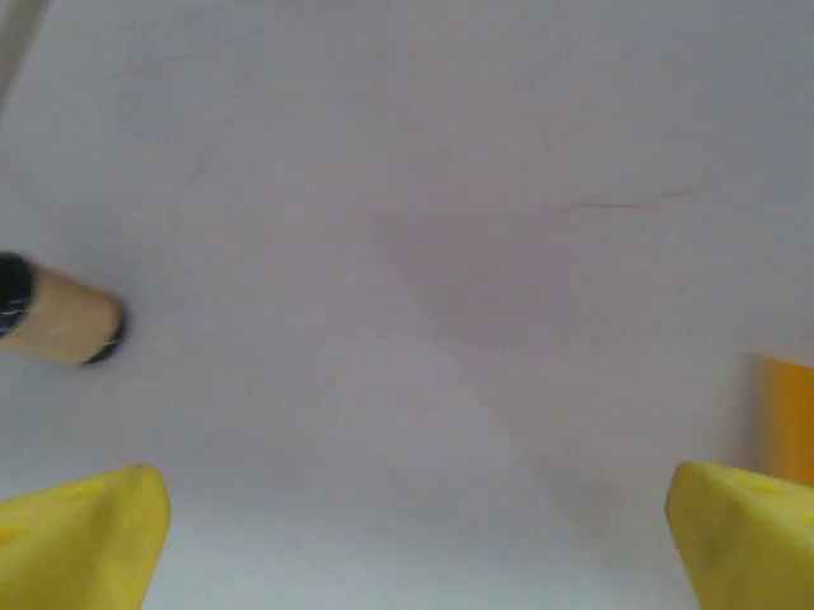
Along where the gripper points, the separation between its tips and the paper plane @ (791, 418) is 88 millimeters.
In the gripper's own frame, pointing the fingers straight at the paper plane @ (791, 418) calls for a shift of 149 millimeters to the right and 53 millimeters down.
